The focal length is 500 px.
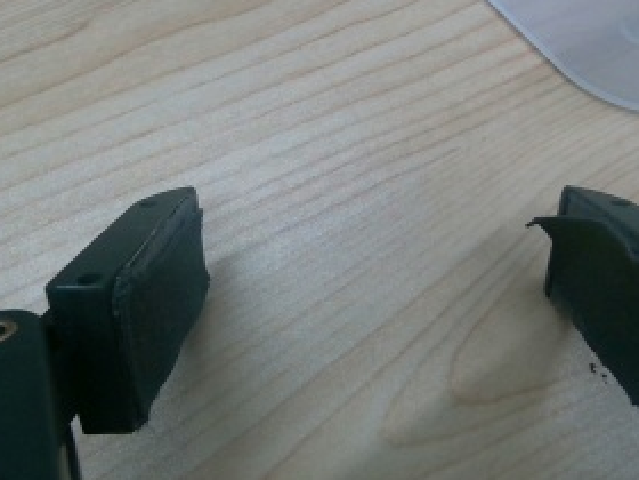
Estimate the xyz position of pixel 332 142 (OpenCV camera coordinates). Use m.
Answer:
(0.003, -0.024, 0.123)

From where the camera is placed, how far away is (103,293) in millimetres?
65

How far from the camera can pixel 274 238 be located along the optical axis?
113 millimetres

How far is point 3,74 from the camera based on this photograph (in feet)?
0.44

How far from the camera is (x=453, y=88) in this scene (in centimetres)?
12.8

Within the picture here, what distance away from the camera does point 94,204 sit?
0.12m

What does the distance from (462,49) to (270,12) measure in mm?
55

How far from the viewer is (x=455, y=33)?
0.443 feet

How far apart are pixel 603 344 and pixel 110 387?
0.08m

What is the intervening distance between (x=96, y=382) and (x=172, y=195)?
3.5 cm

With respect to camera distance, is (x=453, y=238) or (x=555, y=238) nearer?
(x=555, y=238)

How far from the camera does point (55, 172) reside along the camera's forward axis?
0.12 meters

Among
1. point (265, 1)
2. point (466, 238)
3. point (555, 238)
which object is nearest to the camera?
point (555, 238)

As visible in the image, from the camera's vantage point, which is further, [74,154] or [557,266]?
[74,154]

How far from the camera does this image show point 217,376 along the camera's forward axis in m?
0.10

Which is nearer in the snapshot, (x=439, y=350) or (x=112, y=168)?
(x=439, y=350)

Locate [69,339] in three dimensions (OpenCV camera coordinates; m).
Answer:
(-0.033, 0.013, 0.067)

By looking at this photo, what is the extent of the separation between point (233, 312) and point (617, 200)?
0.253 feet

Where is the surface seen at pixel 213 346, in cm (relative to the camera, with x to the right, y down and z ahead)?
(-2.2, 2.2, 10.5)

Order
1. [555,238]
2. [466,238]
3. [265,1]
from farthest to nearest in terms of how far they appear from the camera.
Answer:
[265,1], [466,238], [555,238]

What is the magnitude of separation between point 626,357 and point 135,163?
0.361ft

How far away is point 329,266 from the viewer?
110mm

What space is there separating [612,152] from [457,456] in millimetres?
82
